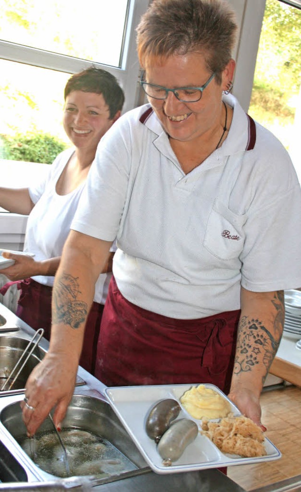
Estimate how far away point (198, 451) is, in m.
0.961
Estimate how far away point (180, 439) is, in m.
0.897
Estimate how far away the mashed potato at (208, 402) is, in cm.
105.3
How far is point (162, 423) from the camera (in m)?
0.974
